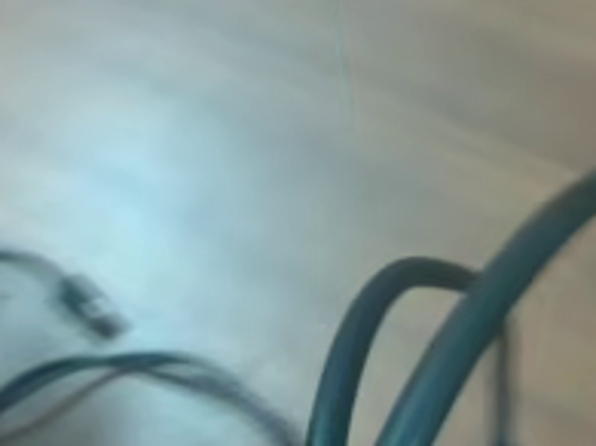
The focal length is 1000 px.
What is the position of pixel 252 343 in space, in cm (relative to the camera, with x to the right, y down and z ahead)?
(-1.9, 5.2, 42.3)

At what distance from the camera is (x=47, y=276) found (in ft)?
1.523

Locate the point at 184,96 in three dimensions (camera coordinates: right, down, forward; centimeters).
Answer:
(-5.5, -6.2, 49.2)

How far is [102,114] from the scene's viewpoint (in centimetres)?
50.0

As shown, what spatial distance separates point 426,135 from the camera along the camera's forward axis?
1.469 feet

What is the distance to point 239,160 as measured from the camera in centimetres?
46.7

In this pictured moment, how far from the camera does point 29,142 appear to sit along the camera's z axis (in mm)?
503

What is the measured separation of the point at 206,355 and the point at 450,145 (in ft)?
0.468

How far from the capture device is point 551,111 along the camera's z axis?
1.436 ft

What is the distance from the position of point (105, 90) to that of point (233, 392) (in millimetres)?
179

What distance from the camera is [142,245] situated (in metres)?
0.459

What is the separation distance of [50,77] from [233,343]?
0.610 feet

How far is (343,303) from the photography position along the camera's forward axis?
0.421 metres

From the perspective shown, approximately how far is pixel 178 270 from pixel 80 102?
0.115 meters

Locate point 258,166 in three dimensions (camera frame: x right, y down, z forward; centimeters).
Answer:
(-1.8, -2.6, 46.3)

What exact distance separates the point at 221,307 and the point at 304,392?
0.056 metres

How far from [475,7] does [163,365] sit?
0.222m

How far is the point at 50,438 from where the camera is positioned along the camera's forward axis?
1.400 ft
